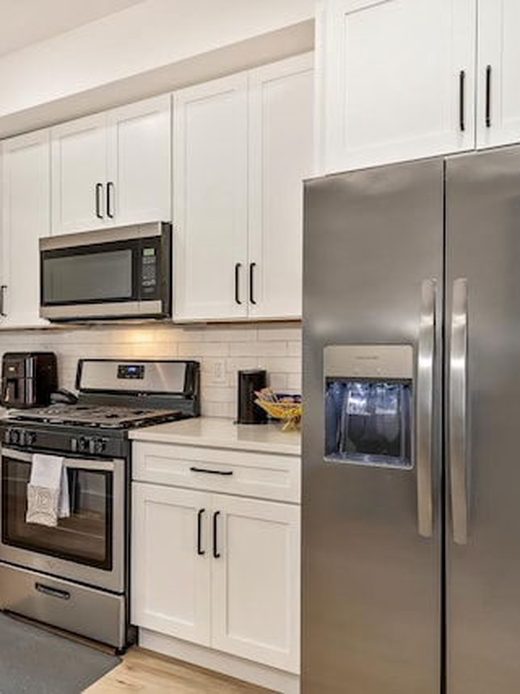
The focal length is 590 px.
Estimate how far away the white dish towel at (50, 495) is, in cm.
258.8
